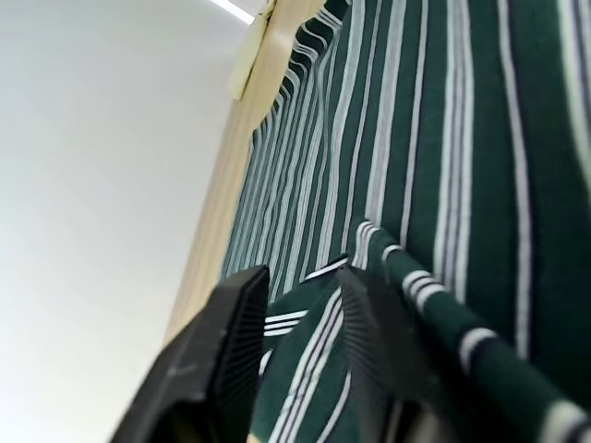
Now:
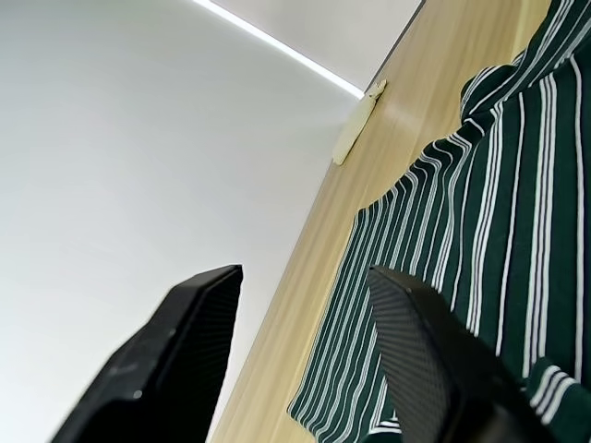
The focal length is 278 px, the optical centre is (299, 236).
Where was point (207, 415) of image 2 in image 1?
on the gripper
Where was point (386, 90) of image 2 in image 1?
[275, 9]
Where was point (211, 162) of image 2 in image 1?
[74, 106]
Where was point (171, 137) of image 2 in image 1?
[12, 76]
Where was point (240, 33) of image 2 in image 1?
out of view
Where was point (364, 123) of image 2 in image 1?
[256, 49]
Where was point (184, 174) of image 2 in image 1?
[38, 124]
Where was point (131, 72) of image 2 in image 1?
out of view
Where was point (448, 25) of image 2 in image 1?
out of view
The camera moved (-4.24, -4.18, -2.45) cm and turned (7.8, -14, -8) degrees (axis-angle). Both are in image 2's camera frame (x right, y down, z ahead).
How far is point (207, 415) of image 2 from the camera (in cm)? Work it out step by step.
Same point in image 1: it moves with the camera, so can't triangulate
Depth by eye: about 7.2 cm
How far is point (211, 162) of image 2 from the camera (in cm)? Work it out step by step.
Same point in image 1: (74, 106)
Lens distortion: small
With the camera's turn undone = (74, 106) rotated by (-7.8, 14, 8) degrees = (191, 143)
Parallax in x = 191 - 211 = -20 px
Pixels from centre = 191 - 299 = -108 px
Depth = (focal length * move right - pixels from centre * move ahead) / parallax = (278 * (-4.24) - (-108) * (-2.45)) / (-20) = (-1178.72 - 264.6) / (-20) = -1443.32 / (-20) = 72.2 cm
